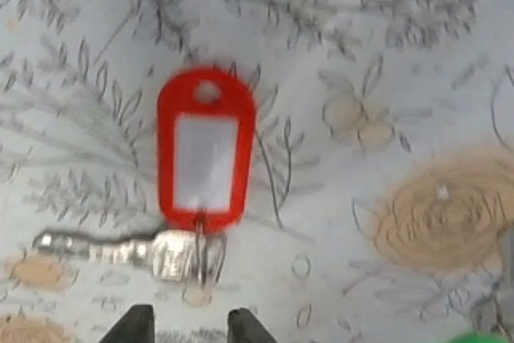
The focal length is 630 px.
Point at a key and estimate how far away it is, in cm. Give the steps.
Location: (166, 256)
Endpoints: (58, 256), (224, 256)
Size in pixels = 224 - 58 = 166 px
Actual size ≈ 4.7 cm
Distance = focal length × actual size / size in pixels = 630 × 4.7 / 166 = 17.8 cm
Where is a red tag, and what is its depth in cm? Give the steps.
Location: (206, 106)
Endpoints: (158, 150), (251, 150)
Size in pixels = 251 - 158 = 93 px
Actual size ≈ 2.2 cm
Distance = focal length × actual size / size in pixels = 630 × 2.2 / 93 = 14.9 cm
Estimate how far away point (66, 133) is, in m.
0.145
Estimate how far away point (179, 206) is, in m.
0.159
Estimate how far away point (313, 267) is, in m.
0.178
